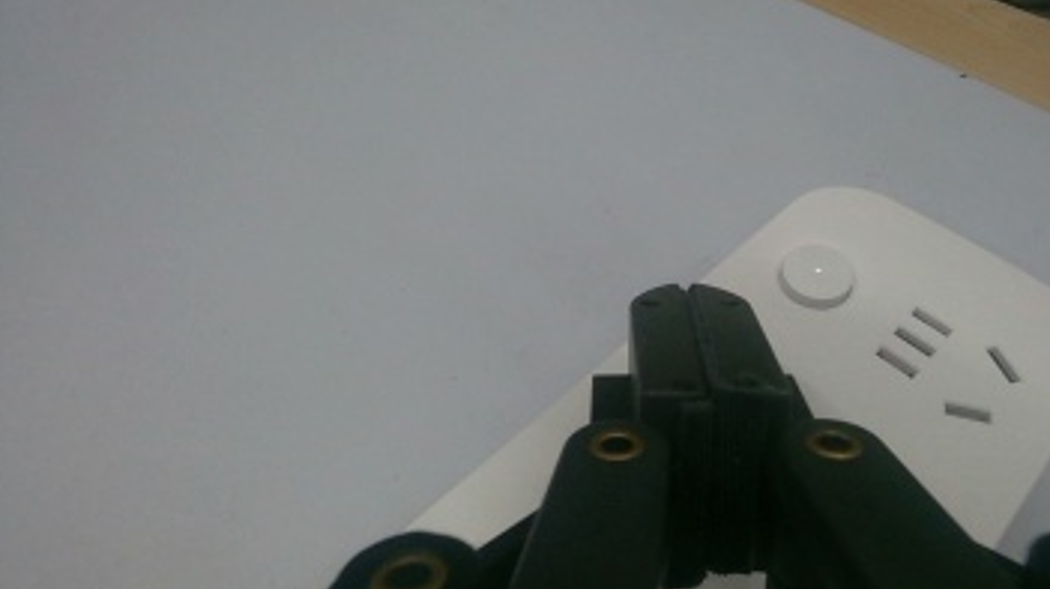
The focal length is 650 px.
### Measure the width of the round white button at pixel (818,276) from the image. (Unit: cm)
roughly 1.4 centimetres

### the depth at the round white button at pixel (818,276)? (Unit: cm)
13.0 centimetres, roughly.

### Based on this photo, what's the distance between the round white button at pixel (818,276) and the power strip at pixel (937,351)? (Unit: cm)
About 2.6 centimetres apart.

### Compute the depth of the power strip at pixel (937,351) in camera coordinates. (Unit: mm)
Around 121 millimetres.

